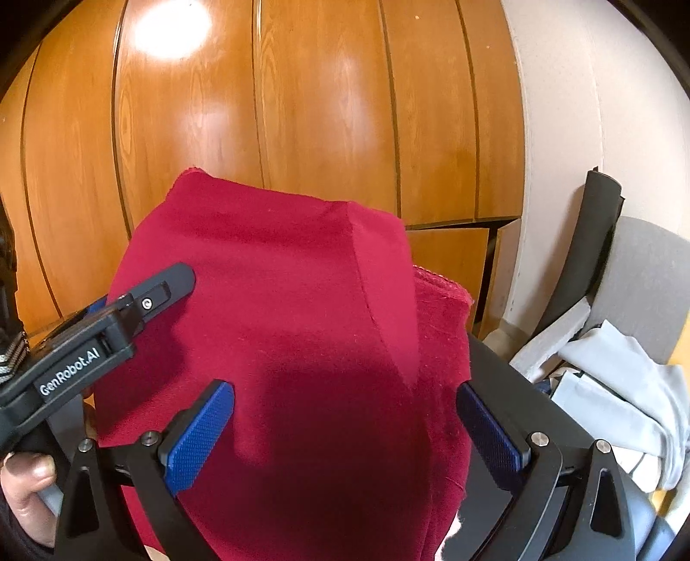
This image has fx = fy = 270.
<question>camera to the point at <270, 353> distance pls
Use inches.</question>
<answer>Around 4.2 in</answer>
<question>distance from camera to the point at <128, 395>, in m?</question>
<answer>Around 0.088 m</answer>
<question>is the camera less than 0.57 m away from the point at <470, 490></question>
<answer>Yes</answer>
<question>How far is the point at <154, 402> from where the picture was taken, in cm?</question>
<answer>Around 9.0 cm</answer>
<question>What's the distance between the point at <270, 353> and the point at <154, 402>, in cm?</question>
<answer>Around 6.1 cm</answer>
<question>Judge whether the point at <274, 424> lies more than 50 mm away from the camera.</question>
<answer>Yes</answer>
